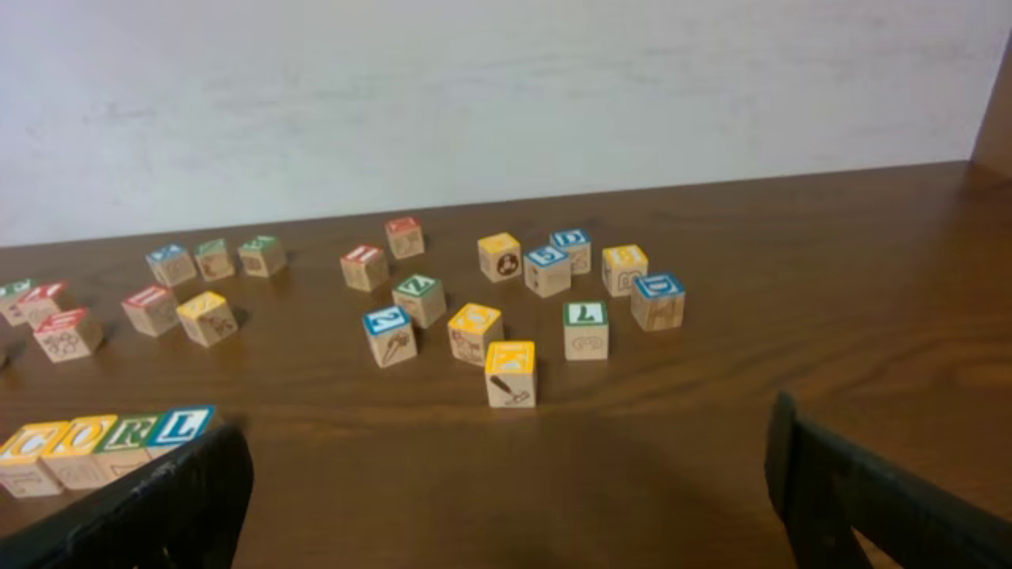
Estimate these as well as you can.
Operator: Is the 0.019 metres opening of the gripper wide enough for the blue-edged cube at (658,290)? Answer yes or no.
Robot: No.
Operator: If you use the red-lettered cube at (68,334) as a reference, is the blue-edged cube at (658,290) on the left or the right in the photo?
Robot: Right.
